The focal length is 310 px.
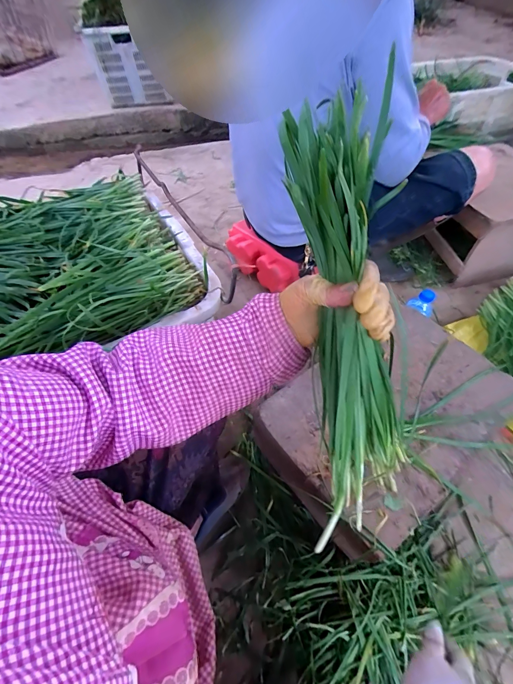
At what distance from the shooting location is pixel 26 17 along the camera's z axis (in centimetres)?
163.4

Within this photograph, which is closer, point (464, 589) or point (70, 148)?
point (464, 589)

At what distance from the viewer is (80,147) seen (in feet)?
5.755

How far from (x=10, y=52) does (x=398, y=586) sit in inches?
113.39

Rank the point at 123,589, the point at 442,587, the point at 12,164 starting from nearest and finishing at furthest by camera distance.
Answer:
the point at 123,589
the point at 442,587
the point at 12,164

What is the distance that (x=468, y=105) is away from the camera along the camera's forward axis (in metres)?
1.153

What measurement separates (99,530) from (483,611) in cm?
67.3

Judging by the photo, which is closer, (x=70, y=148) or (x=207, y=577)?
(x=207, y=577)

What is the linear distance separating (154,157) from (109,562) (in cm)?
179.2

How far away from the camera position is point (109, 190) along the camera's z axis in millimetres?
636

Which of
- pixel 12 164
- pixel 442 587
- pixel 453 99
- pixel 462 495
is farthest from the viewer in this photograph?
pixel 12 164

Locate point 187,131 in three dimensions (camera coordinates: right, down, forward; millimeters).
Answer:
(-423, -1285, 1893)

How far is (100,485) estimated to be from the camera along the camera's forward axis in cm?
36.2

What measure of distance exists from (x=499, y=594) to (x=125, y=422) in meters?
0.738

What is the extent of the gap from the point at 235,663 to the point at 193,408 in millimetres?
503

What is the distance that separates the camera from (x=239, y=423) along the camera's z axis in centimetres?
77.0

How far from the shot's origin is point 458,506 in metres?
0.649

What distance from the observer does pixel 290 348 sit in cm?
33.9

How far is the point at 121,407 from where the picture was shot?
0.302 meters

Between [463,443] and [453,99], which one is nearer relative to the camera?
[463,443]

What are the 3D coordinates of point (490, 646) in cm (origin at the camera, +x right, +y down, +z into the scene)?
(39.5, 51.4, 52.3)

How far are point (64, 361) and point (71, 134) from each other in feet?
6.663

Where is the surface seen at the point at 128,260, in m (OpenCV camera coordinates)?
(-0.215, -0.136, 0.518)
